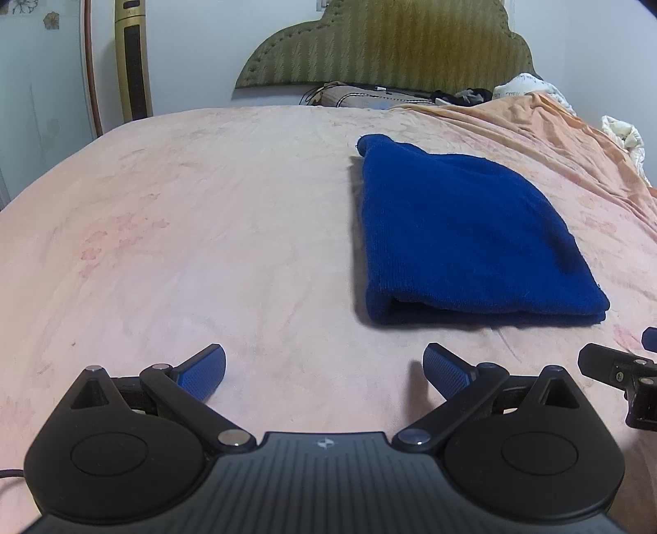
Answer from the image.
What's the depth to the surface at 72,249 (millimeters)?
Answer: 216 millimeters
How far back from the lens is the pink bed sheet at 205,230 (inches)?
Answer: 9.6 inches
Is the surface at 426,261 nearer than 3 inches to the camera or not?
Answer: nope
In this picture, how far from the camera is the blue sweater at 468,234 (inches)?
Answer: 8.2 inches
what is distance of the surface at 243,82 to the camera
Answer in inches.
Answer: 46.7 inches
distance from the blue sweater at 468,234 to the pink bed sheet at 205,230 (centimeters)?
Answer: 20.8 centimeters
